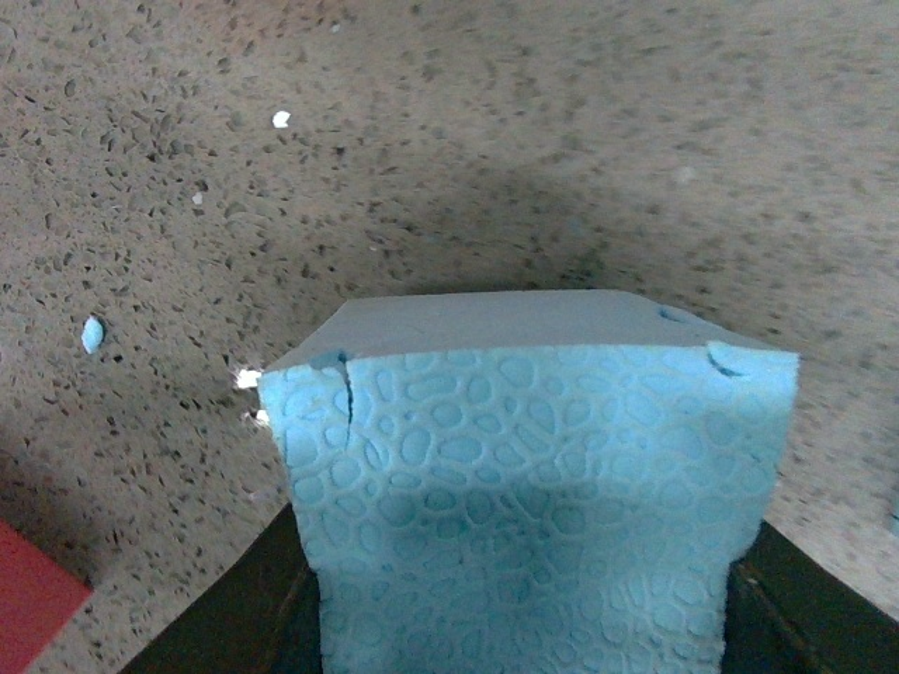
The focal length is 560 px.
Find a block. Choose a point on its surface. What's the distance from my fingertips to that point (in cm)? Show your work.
Where the fingertips would meet: at (505, 447), depth ≈ 10.2 cm
Block: at (531, 476), depth ≈ 6.2 cm
Forward = object depth − fingertip depth = 6.2 − 10.2 = -4.0 cm
Right of the fingertips ≈ -0.1 cm
Down from the fingertips ≈ -0.4 cm
Straight-line distance = √(forward² + right² + down²) = √((-4.0)² + (-0.1)² + (-0.4)²) = 4.0 cm
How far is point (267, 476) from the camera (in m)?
0.134
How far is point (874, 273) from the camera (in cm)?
13.9
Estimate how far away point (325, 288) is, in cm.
12.7
